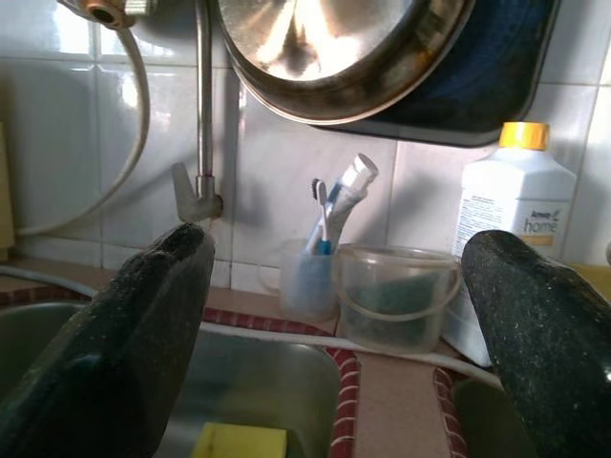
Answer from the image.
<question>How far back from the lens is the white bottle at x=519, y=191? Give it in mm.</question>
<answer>323mm.</answer>
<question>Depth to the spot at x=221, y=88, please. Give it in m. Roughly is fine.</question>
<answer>0.45m.</answer>
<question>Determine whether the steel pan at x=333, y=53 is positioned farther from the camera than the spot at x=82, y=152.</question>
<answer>No.</answer>
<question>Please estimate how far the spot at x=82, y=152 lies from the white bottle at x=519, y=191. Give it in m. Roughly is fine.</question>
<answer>0.51m.</answer>
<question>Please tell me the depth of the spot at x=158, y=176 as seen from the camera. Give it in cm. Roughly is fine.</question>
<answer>49cm.</answer>
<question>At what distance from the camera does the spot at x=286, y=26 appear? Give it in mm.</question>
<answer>360mm.</answer>
